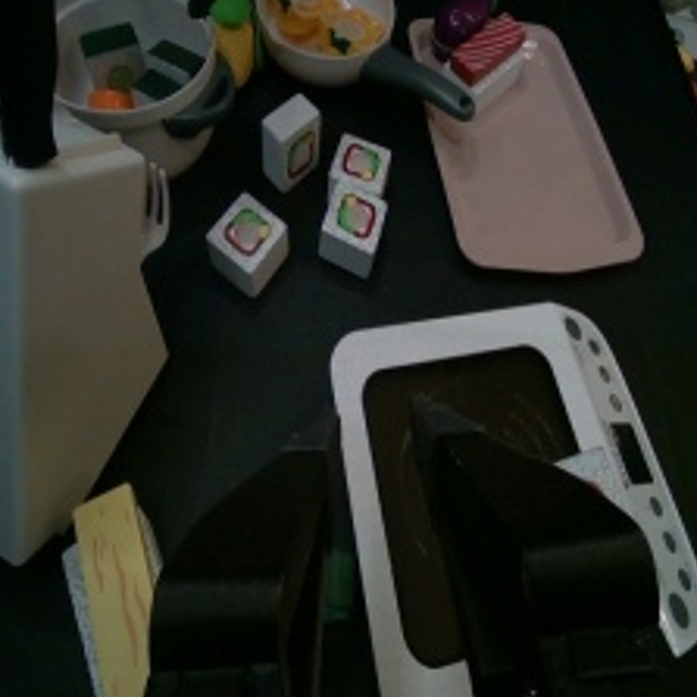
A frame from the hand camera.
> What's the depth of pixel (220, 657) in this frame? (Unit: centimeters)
7.0 centimeters.
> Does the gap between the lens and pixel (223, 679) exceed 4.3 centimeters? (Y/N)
Y.
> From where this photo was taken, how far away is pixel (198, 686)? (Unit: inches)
Estimated at 2.8 inches.
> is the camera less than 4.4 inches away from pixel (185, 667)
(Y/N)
Y.
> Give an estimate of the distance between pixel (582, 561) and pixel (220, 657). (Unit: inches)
I'd say 2.1 inches.
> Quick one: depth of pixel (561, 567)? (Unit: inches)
Looks like 2.8 inches.
